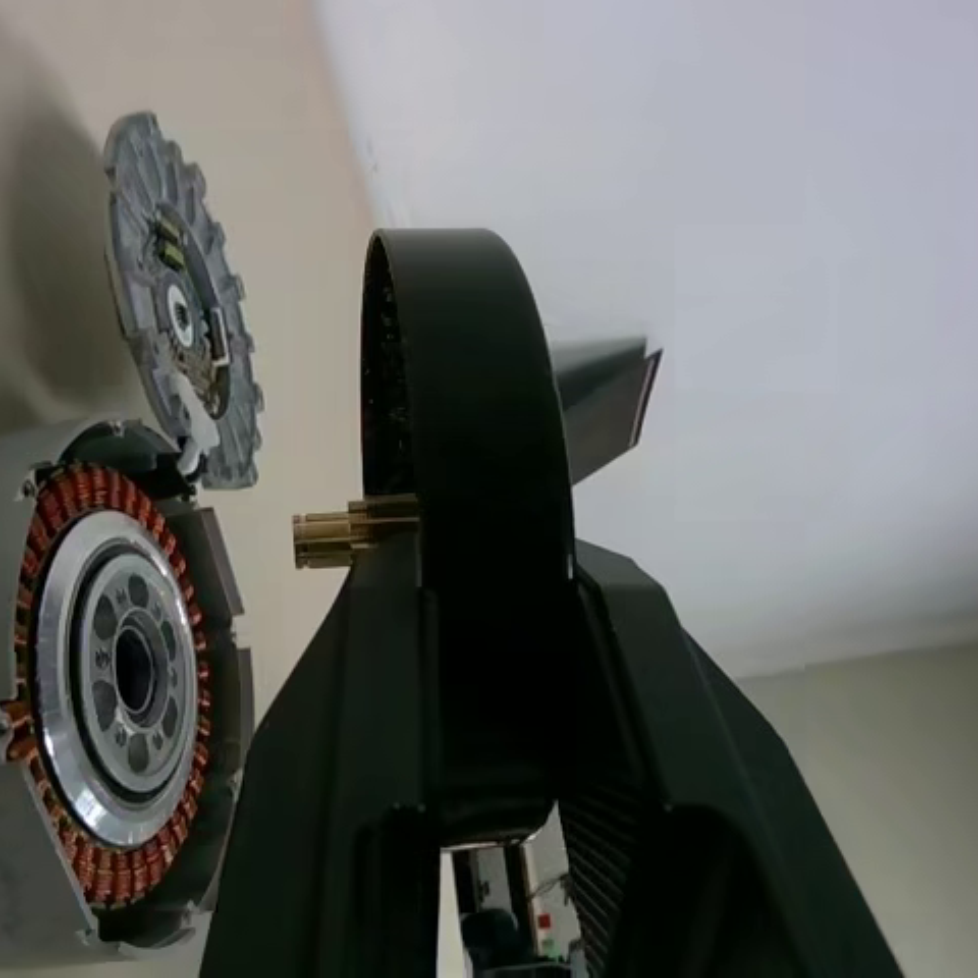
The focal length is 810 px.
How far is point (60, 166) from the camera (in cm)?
20.2
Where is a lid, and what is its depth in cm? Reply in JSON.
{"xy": [180, 294], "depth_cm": 20.2}
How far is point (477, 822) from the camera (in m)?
0.076
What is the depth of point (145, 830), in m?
0.141
